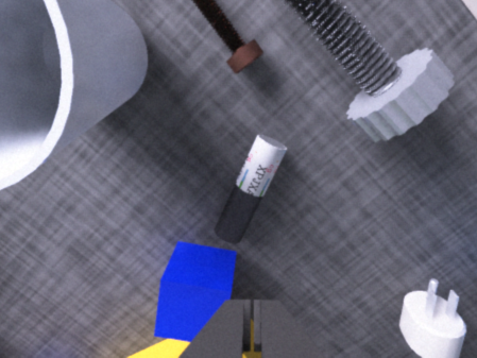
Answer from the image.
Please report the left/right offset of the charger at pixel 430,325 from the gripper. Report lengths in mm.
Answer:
Roughly 104 mm right.
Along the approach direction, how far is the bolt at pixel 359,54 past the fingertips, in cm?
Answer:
6.0 cm ahead.
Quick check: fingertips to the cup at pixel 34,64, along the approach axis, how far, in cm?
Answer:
Roughly 8.3 cm.
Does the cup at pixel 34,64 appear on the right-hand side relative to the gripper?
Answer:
no
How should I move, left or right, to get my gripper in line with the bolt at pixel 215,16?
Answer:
Left, judging by the image.
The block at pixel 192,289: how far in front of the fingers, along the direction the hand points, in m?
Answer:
Looks like 0.050 m.
